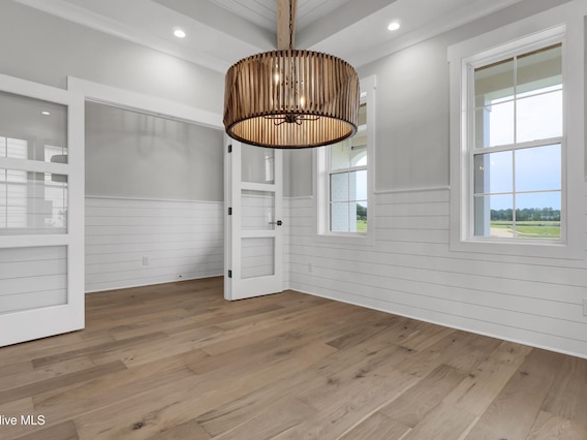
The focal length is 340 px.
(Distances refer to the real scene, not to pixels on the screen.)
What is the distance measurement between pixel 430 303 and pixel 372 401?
1595 millimetres

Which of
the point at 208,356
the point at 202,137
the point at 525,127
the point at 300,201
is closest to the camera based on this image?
the point at 208,356

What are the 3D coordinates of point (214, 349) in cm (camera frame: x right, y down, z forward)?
(-56, 92, 241)

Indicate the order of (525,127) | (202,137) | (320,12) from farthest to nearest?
(202,137), (320,12), (525,127)

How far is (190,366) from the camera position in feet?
7.00

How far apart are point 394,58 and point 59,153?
3.15m

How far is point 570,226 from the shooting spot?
2.39 m

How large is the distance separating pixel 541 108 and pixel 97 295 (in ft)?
15.8

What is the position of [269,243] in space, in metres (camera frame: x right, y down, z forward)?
(-0.31, 0.29, 4.22)

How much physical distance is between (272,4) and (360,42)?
923 millimetres

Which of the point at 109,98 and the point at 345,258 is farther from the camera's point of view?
the point at 345,258

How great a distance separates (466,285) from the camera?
2892mm

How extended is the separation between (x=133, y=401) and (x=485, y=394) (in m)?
1.84

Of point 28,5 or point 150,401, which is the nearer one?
point 150,401

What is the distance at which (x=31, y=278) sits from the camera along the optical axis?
257 cm

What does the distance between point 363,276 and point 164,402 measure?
240 centimetres

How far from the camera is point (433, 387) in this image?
1.90 m

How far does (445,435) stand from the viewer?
1.49 metres

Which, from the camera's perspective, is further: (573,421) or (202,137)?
(202,137)

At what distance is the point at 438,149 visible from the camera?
3065mm

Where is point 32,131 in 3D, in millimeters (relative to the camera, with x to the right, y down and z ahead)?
(-2023, -684, 2579)

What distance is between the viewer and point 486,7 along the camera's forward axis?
2768 mm

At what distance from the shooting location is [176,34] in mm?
3180
